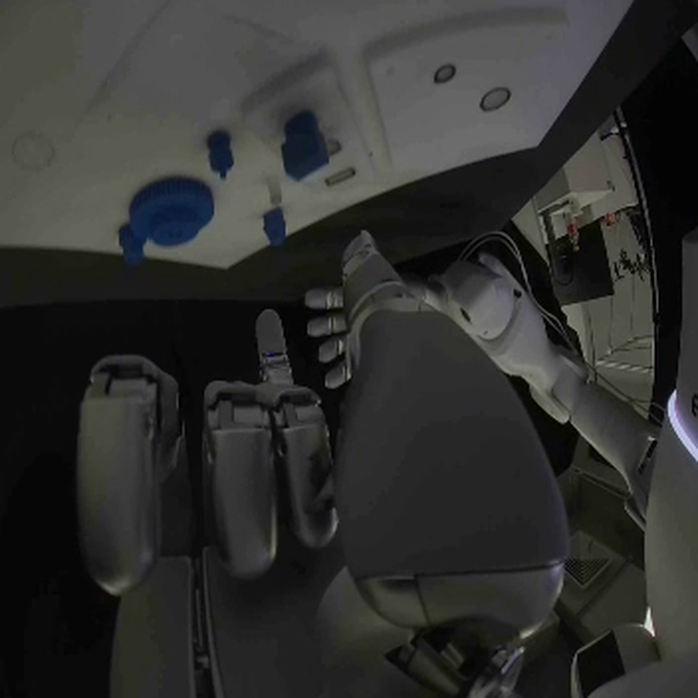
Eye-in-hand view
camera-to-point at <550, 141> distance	20.0 cm
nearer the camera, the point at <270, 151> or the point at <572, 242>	the point at <270, 151>
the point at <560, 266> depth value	123.0 cm
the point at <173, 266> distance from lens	26.1 cm
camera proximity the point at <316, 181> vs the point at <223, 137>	the point at <223, 137>
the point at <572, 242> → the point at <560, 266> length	13.5 cm
